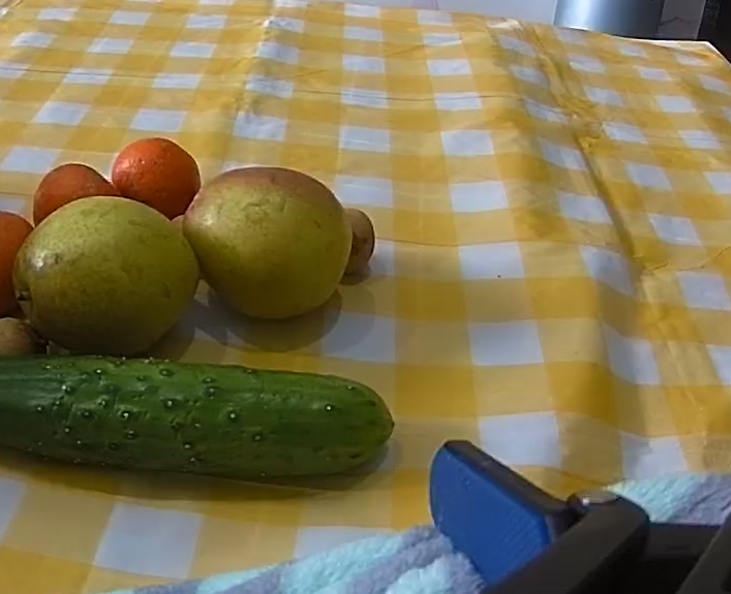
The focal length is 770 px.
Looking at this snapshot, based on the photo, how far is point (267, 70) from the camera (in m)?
0.51

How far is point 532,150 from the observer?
454 mm

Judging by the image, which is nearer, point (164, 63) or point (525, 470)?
point (525, 470)

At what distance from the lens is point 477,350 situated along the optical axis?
324 mm

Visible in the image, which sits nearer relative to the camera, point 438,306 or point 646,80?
point 438,306

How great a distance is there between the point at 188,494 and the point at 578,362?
0.17m

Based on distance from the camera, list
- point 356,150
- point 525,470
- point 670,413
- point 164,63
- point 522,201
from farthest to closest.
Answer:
point 164,63 > point 356,150 > point 522,201 > point 670,413 > point 525,470

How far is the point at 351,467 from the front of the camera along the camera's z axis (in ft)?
0.89

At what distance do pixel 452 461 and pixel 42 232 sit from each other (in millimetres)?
195

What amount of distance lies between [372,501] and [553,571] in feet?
0.62

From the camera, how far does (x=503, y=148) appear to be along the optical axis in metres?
0.45

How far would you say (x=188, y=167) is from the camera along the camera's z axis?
35.0cm

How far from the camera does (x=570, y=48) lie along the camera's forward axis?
0.62 m

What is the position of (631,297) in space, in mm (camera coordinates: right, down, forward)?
(132, 1, 366)

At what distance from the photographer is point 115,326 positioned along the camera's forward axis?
0.873ft

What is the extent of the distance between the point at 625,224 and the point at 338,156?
0.17m

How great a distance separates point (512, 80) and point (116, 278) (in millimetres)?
363

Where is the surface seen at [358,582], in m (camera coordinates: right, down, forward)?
(0.000, 0.047, 0.122)

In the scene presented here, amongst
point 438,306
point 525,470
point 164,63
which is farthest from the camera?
point 164,63

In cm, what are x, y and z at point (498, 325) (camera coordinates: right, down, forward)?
(5.9, 1.3, 33.6)

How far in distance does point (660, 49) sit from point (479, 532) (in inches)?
26.17

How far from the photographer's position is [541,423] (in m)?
0.29

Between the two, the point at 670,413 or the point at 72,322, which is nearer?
the point at 72,322
